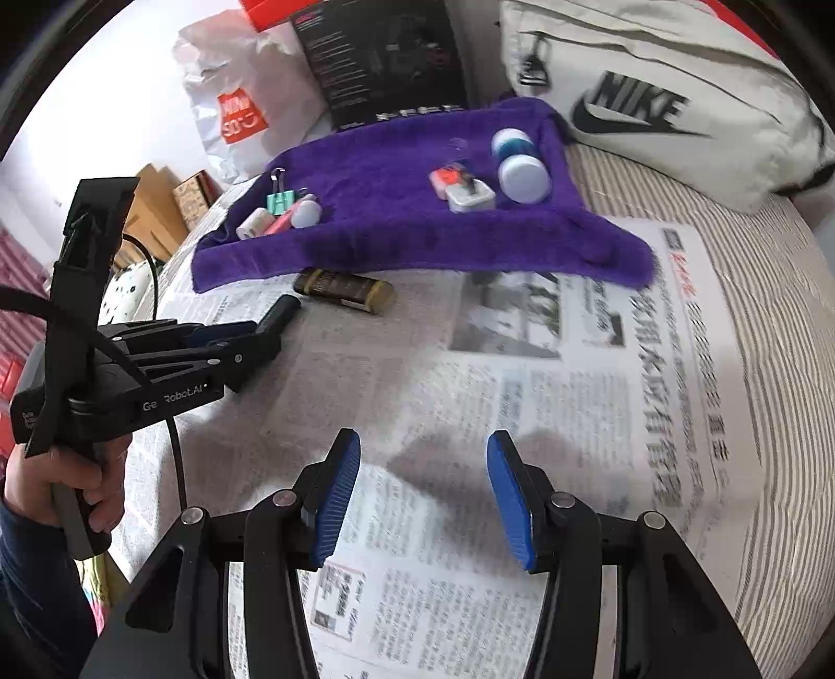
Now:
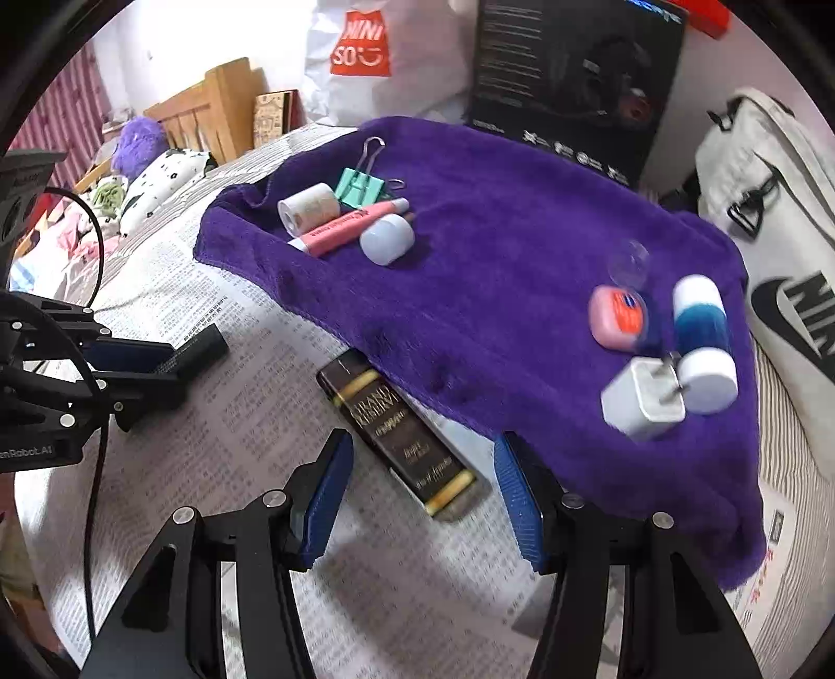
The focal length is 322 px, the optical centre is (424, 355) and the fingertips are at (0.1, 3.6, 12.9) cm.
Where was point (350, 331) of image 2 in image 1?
[302, 261]
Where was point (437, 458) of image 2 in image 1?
[361, 282]
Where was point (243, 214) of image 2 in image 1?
[219, 245]
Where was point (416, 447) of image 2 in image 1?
[349, 283]
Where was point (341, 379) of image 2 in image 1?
[304, 279]
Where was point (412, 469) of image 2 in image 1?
[351, 292]
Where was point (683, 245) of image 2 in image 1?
[499, 121]
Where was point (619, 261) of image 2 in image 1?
[452, 155]
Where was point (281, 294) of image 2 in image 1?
[260, 269]
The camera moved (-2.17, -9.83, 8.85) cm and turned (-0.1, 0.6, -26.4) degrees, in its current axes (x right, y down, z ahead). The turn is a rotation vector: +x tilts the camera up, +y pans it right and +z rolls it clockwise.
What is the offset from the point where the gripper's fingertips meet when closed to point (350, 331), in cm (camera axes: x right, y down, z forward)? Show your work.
Same point in image 1: (302, 261)
Lens distortion: too large to triangulate
Depth ≈ 13.4 cm
Right of the camera = (x - centre x) × depth / focal length = (350 - 424) × 13.4 / 322 = -3.1 cm
Down from the camera = (y - centre y) × depth / focal length = (331 - 355) × 13.4 / 322 = -1.0 cm
Offset = (right, down, depth) - fingertips = (-3.1, -1.0, 13.4) - (0.1, 3.6, 12.9) = (-3.2, -4.6, 0.5) cm
If I closed now, would that point be between the fingertips? no
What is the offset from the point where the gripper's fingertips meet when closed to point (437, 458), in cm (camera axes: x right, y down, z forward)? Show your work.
Same point in image 1: (361, 282)
Lens distortion: small
Corrected for the turn = (361, 282) rotated by (0.1, -0.6, 26.4) degrees = (397, 260)
Parallax in y = 260 - 458 = -198 px
Pixels from centre = 260 - 355 = -95 px
Depth = (focal length × move down - pixels from centre × move ahead) / parallax = (322 × (-9.83) - (-95) × 8.85) / (-198) = (-3165.26 - (-840.75)) / (-198) = -2324.51 / (-198) = 11.7 cm
Right of the camera = (x - centre x) × depth / focal length = (437 - 424) × 11.7 / 322 = 0.5 cm
Down from the camera = (y - centre y) × depth / focal length = (458 - 355) × 11.7 / 322 = 3.7 cm
Offset = (right, down, depth) - fingertips = (0.5, 3.7, 11.7) - (0.1, 3.6, 12.9) = (0.4, 0.1, -1.2) cm
If I closed now, would that point be between the fingertips? yes
